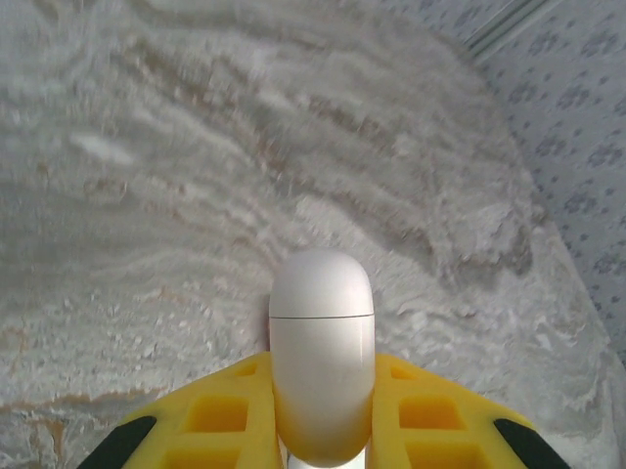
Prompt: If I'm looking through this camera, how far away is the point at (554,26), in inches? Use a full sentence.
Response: From the viewpoint of this photo, the point at (554,26) is 26.6 in away.

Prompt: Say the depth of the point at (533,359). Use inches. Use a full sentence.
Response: The z-distance from the camera to the point at (533,359) is 17.1 in.

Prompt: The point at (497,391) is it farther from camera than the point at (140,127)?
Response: yes

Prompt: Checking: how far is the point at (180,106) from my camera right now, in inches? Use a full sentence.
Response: The distance between the lens and the point at (180,106) is 10.6 in.

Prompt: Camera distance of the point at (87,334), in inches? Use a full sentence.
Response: In this image, the depth of the point at (87,334) is roughly 7.3 in.

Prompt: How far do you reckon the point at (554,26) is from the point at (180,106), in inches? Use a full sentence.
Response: In the real scene, the point at (554,26) and the point at (180,106) are separated by 28.1 in, point to point.

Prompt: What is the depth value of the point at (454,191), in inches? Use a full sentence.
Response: The photo places the point at (454,191) at a depth of 18.4 in.

